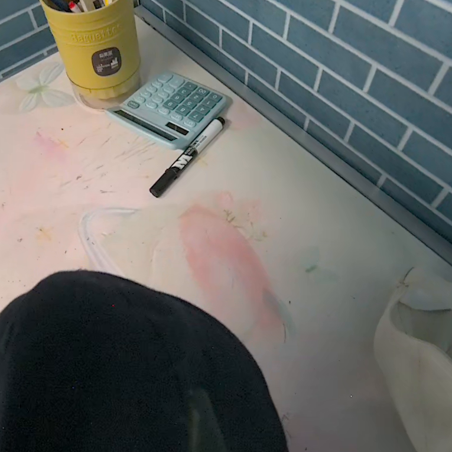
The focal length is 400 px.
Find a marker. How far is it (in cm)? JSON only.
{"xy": [213, 129], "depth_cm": 55.8}
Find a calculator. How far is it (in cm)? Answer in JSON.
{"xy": [174, 106], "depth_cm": 57.8}
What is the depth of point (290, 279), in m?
0.45
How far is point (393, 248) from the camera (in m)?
0.46
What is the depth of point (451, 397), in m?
0.31
